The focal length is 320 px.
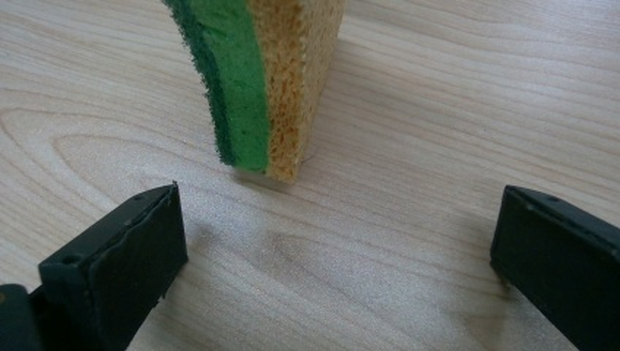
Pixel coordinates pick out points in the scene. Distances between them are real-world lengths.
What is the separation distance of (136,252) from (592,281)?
0.288 feet

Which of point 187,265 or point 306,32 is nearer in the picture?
point 306,32

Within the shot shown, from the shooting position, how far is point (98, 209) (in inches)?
4.05

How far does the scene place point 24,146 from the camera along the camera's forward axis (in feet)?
0.374

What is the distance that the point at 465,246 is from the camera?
96 millimetres

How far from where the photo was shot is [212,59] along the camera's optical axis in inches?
2.63

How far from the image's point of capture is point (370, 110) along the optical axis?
12.0 cm

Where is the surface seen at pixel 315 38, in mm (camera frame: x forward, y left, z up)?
(69, -1, 30)

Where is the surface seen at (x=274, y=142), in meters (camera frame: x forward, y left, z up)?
(0.086, 0.010, 0.009)

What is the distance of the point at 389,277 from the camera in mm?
92

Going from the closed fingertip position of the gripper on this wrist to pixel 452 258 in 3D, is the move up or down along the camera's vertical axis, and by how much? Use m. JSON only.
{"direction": "down", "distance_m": 0.018}

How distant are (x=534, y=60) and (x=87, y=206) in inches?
7.01

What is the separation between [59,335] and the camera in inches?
2.08

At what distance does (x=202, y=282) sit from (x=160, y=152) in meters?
0.049

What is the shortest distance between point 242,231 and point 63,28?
0.429 feet

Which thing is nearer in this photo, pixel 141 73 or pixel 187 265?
pixel 187 265

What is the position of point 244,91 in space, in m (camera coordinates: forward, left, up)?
(0.074, 0.015, 0.020)

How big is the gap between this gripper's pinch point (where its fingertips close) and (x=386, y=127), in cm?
3.1

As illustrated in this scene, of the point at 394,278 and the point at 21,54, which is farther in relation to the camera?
the point at 21,54

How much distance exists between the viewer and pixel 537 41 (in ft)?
0.447

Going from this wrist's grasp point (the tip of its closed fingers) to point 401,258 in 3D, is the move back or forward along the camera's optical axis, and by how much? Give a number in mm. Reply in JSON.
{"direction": "back", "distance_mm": 18}

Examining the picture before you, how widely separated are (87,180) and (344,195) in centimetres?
8.8

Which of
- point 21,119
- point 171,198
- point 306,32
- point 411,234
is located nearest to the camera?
point 306,32

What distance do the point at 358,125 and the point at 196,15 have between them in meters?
0.073

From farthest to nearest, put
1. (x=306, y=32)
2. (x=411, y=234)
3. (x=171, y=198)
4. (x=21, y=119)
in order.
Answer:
(x=21, y=119)
(x=411, y=234)
(x=171, y=198)
(x=306, y=32)

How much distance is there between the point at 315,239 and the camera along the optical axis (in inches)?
3.85

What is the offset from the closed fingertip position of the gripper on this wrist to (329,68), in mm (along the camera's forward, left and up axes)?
(17, 1, 50)
